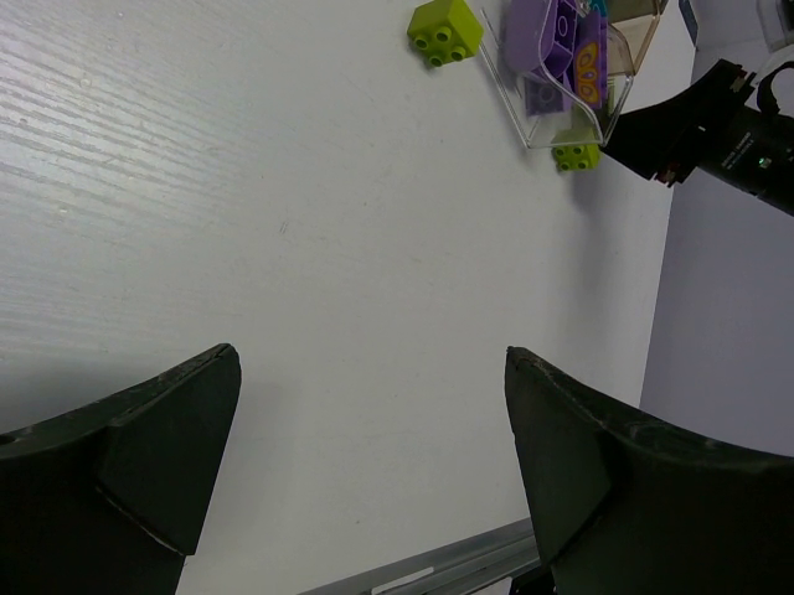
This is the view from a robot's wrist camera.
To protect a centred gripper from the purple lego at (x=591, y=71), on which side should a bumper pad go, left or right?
right

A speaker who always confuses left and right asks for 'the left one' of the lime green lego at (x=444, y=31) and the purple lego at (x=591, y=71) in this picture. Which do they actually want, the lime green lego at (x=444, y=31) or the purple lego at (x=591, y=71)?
the purple lego

